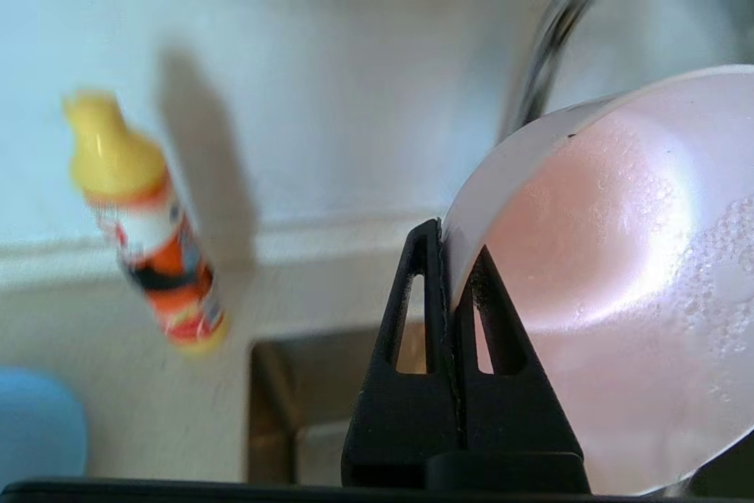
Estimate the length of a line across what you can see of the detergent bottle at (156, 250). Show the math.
Actual size ≈ 22.7 cm
Opposite edges: (83, 93), (203, 349)
Size in pixels = √((203 - 83)² + (349 - 93)²) = 283 px
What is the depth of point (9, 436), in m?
0.37
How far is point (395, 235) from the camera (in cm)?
52.1
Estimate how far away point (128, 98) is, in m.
0.40
